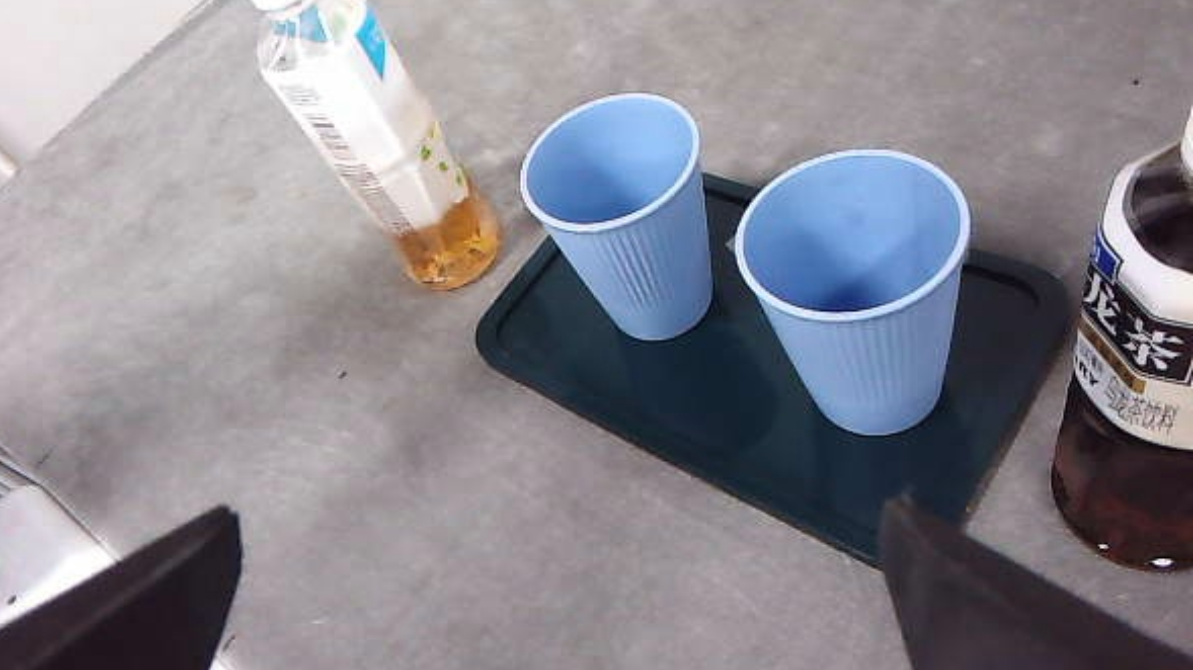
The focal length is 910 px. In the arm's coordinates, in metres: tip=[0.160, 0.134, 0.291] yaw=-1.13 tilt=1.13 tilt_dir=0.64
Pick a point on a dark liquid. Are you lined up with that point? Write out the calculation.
Dark liquid: pixel (1123, 488)
Where the gripper would land if lowered straight down: below the picture
Error right in the picture ≈ 0.117 m
Error up in the picture ≈ 0.101 m
Picture right, in the arm's axes = (cos(yaw), sin(yaw)) = (cos(-1.13), sin(-1.13)) = (0.427, -0.904)
Picture up, in the arm's axes = (-sin(yaw), cos(yaw)) = (0.904, 0.427)
Move = error right × picture right + error up × picture up = 0.117 × (0.427, -0.904) + 0.101 × (0.904, 0.427) = (0.141, -0.063) m
New position = tip + move = (0.160, 0.134) + (0.141, -0.063) = (0.301, 0.071) m
Length of the move = √(0.141² + (-0.063)²) = 0.154 m
Lined up (within 0.02 m)? 0.154 ≥ 0.02, so no
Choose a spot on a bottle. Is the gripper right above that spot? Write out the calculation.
Bottle: pixel (327, 57)
Where the gripper would land if lowered straight down: below the picture
Error right in the picture ≈ -0.152 m
Error up in the picture ≈ 0.311 m
Picture right, in the arm's axes = (cos(yaw), sin(yaw)) = (cos(-1.13), sin(-1.13)) = (0.427, -0.904)
Picture up, in the arm's axes = (-sin(yaw), cos(yaw)) = (0.904, 0.427)
Move = error right × picture right + error up × picture up = -0.152 × (0.427, -0.904) + 0.311 × (0.904, 0.427) = (0.216, 0.270) m
New position = tip + move = (0.160, 0.134) + (0.216, 0.270) = (0.376, 0.404) m
Length of the move = √(0.216² + 0.270²) = 0.346 m
Lined up (within 0.02 m)? 0.346 ≥ 0.02, so no
